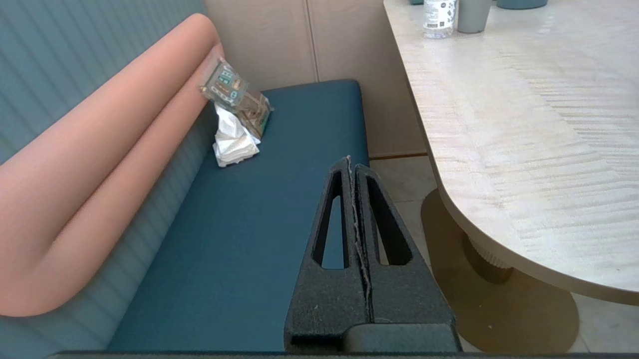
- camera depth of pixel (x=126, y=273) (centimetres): 70.3
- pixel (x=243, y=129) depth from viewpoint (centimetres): 105.1
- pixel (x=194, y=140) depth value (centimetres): 102.6
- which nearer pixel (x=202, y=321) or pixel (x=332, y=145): pixel (x=202, y=321)
